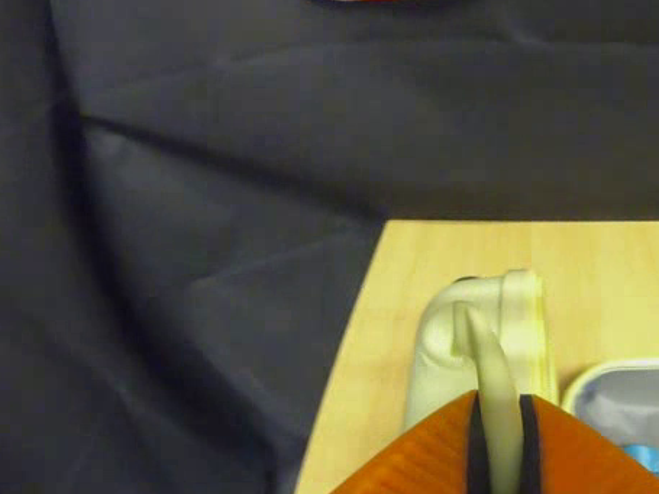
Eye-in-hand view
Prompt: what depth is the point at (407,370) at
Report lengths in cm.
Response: 50.9

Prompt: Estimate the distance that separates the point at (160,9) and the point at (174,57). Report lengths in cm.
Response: 7.2

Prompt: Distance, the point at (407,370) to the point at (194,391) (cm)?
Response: 53.3

